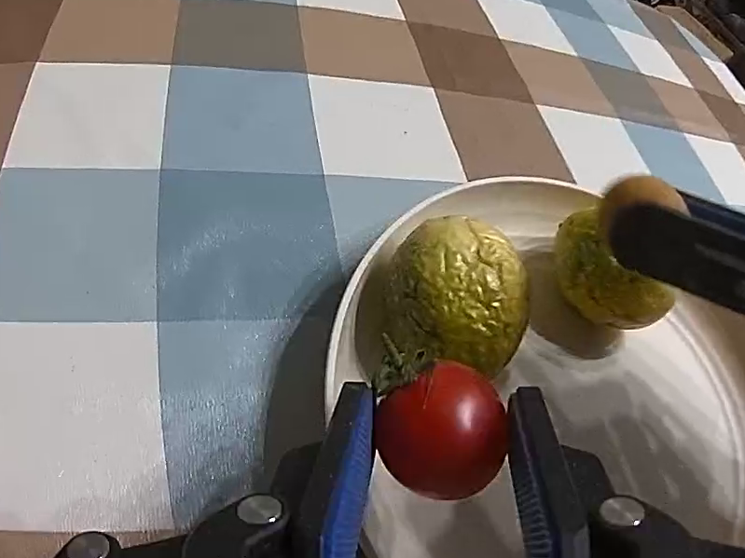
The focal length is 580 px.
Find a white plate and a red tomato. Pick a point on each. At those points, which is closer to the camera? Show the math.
White plate: pixel (718, 415), depth ~ 23.4 cm
Red tomato: pixel (443, 443), depth ~ 11.2 cm
Depths: 11.2 < 23.4
Closer: red tomato
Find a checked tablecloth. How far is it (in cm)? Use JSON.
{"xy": [84, 136], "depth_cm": 20.1}
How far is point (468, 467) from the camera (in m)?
0.112
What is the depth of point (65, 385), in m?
0.147
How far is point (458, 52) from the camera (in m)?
0.338
